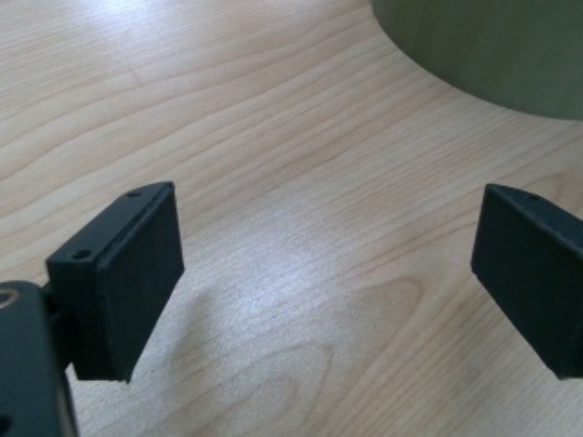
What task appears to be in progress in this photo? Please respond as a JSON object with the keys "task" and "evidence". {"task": "unclear", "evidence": "The jaws are open with nothing between them, and only part of a green, curved object is visible nearby."}
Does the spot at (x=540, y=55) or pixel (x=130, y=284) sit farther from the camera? The spot at (x=540, y=55)
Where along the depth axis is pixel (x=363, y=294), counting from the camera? 12.4 cm
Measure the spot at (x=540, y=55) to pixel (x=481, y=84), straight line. 2.5 cm
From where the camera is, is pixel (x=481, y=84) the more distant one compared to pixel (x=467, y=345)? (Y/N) Y
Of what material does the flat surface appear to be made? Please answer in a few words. Light wood or wood-effect laminate.
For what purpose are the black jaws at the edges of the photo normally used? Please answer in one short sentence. They are normally used to grasp and hold objects.
